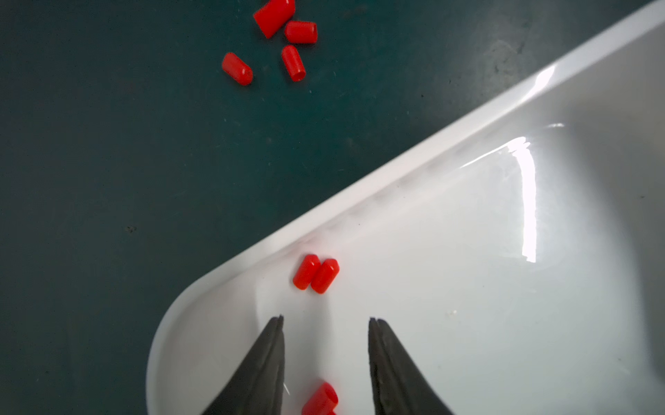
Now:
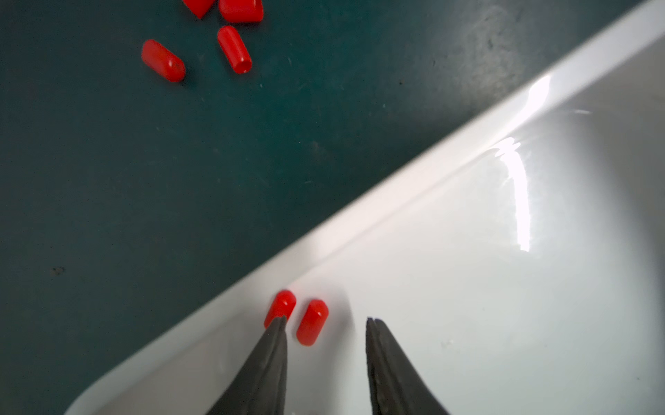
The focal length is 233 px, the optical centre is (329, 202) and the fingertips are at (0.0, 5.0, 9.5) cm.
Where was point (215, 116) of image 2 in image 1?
[273, 113]
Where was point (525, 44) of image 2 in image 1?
[524, 71]
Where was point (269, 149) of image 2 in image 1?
[313, 141]
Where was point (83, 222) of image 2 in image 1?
[156, 191]
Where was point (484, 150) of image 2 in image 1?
[488, 152]
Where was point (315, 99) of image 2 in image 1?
[352, 104]
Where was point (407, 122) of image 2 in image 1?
[425, 127]
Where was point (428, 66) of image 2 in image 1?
[445, 84]
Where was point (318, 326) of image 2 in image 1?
[330, 278]
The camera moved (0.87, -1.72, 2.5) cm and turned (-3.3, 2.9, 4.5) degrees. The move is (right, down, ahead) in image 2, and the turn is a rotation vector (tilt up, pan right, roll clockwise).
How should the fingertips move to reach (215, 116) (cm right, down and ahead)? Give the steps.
Same point in image 1: (273, 113)
Lens distortion: small
Corrected for the turn = (273, 113) rotated by (3.3, -2.9, -4.5) degrees = (251, 101)
Shift in x = 251 - 215 = 36 px
Pixels from centre = 251 - 329 = -78 px
Depth = (focal length × move right - pixels from centre × move ahead) / shift = (233 × 0.87 - (-78) × 2.5) / 36 = (202.71 - (-195)) / 36 = 397.71 / 36 = 11.0 cm
Right of the camera ≈ -5.4 cm
Down from the camera ≈ -3.9 cm
Offset = (right, down, depth) - fingertips = (-5.4, -3.9, 11.0) - (0.0, 5.0, 9.5) = (-5.4, -8.9, 1.5) cm
Between the fingers? no
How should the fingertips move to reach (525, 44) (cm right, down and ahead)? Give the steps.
Same point in image 1: (524, 71)
Lens distortion: small
Corrected for the turn = (524, 71) rotated by (3.3, -2.9, -4.5) degrees = (500, 44)
Shift in x = 500 - 525 = -25 px
Pixels from centre = 500 - 329 = 171 px
Depth = (focal length × move right - pixels from centre × move ahead) / shift = (233 × 0.87 - 171 × 2.5) / (-25) = (202.71 - 427.5) / (-25) = -224.79 / (-25) = 9.0 cm
Right of the camera ≈ 7.6 cm
Down from the camera ≈ -5.8 cm
Offset = (right, down, depth) - fingertips = (7.6, -5.8, 9.0) - (0.0, 5.0, 9.5) = (7.6, -10.8, -0.5) cm
Between the fingers? no
